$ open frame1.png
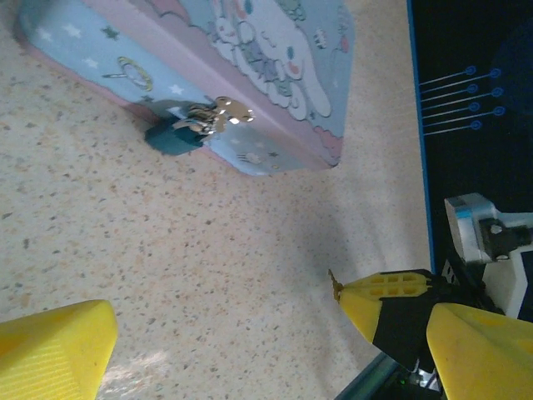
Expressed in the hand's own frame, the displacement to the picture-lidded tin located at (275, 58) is 1 mm right, 62 mm up and 117 mm forward.
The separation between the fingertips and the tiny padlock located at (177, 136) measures 120 mm.
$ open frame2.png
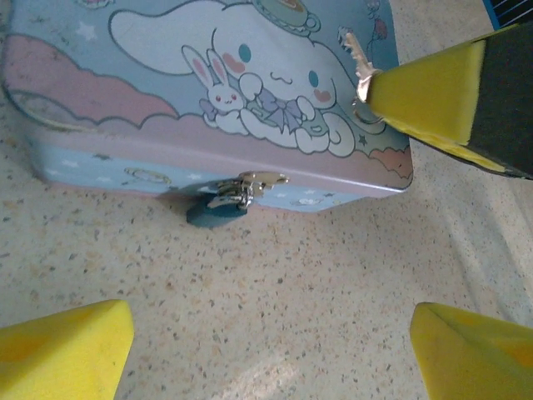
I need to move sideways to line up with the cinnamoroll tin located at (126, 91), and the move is 45 mm left.
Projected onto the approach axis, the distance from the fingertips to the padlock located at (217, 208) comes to 71 mm.
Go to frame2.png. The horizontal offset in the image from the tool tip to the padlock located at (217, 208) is 26 mm left.
